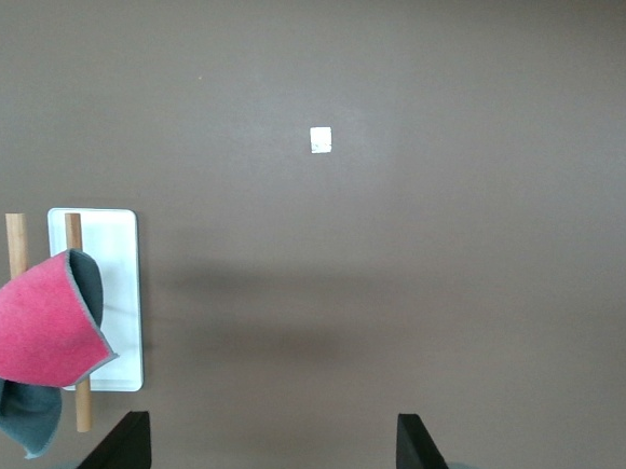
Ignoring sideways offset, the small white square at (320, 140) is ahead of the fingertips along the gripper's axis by 0.37 m.
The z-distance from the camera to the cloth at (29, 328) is 0.37 m.
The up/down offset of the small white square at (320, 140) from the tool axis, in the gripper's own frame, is 0.18 m up.
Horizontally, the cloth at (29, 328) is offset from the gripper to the left.
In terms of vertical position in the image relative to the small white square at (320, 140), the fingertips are further down.
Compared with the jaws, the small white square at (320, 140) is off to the right.
